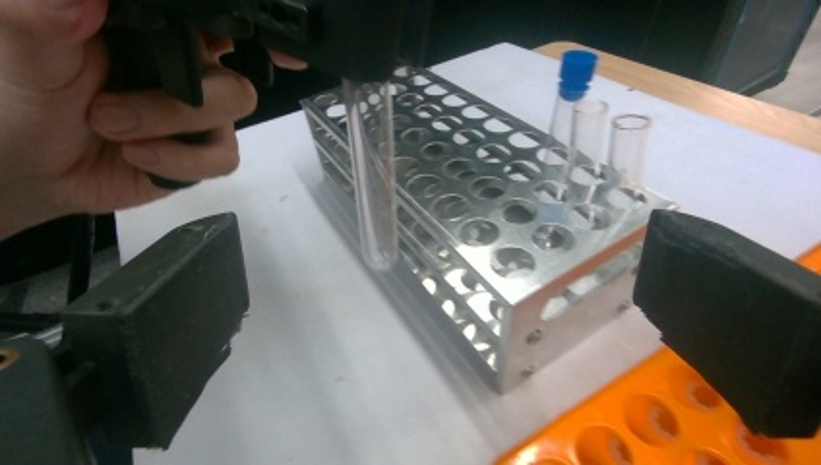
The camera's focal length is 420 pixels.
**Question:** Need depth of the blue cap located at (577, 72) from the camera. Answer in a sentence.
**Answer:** From the lens, the blue cap located at (577, 72) is about 195 millimetres away.

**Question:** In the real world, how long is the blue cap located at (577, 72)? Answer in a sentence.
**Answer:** Tip to tip, the blue cap located at (577, 72) measures about 22 millimetres.

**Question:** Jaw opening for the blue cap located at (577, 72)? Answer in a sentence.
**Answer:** Side to side, the width of the blue cap located at (577, 72) is about 15 millimetres.

